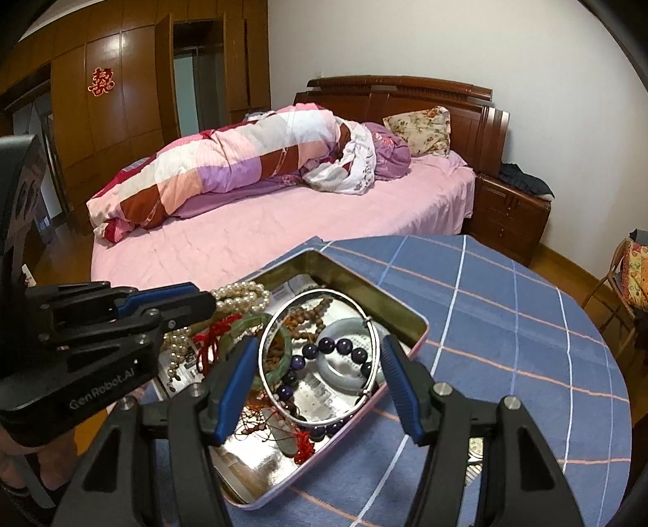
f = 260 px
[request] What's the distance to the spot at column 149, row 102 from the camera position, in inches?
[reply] 65.9 inches.
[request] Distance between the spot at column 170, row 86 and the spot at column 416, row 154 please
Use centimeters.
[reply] 217.9 centimeters.
